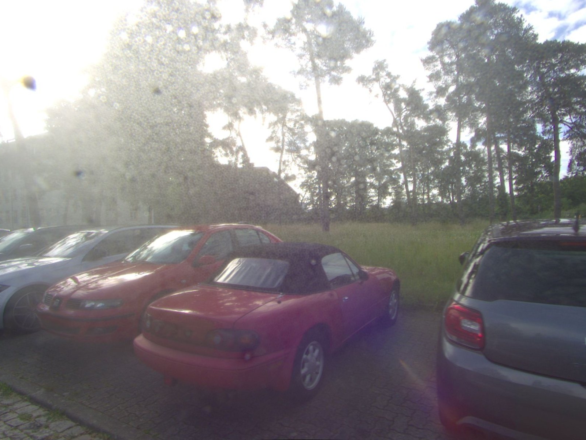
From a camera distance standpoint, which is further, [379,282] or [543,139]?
[543,139]

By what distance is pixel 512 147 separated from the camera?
41932 millimetres

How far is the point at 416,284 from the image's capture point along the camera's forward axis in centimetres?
646

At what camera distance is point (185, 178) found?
44.6 ft

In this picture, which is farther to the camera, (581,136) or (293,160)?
(293,160)

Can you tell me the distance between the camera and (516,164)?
150 feet

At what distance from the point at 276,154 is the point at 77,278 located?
5764 cm

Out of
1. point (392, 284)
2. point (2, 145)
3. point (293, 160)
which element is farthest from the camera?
point (293, 160)

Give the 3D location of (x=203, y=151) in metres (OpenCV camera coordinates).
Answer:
(-4.30, -3.15, 17.48)

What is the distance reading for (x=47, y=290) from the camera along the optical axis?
4.70 m

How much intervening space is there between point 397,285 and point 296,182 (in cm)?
5409

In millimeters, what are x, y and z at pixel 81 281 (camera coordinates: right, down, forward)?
(-2609, 735, 4489)

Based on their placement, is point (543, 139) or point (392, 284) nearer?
point (392, 284)

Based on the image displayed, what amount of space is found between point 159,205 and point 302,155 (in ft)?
105

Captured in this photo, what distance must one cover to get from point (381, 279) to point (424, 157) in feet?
176

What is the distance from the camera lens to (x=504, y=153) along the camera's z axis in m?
46.7

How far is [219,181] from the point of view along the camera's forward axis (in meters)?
16.7

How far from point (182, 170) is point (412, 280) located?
962cm

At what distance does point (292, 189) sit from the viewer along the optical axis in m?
58.1

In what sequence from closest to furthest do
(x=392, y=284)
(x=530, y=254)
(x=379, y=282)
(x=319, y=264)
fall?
1. (x=530, y=254)
2. (x=319, y=264)
3. (x=379, y=282)
4. (x=392, y=284)

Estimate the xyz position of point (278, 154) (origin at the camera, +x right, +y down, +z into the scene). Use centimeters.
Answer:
(-246, -1072, 6141)

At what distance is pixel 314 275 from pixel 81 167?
11.6 meters

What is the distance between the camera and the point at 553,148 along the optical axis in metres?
35.7
